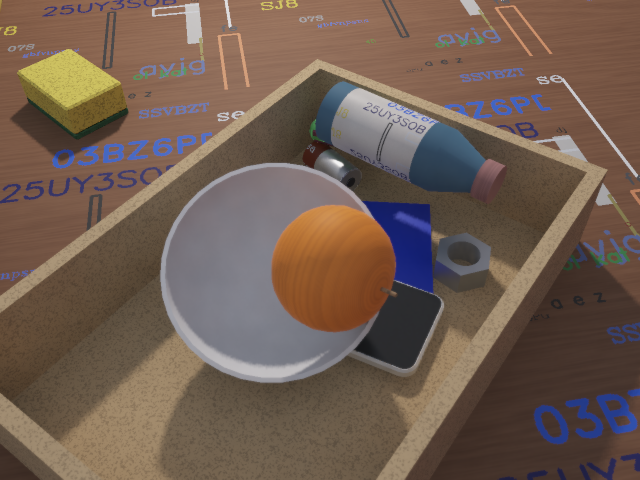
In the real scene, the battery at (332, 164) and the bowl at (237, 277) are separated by 147 millimeters, point to point.
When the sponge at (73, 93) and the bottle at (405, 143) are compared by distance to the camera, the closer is the bottle.
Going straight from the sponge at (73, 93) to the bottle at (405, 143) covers 332 millimeters.
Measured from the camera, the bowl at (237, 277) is 466 millimeters away.
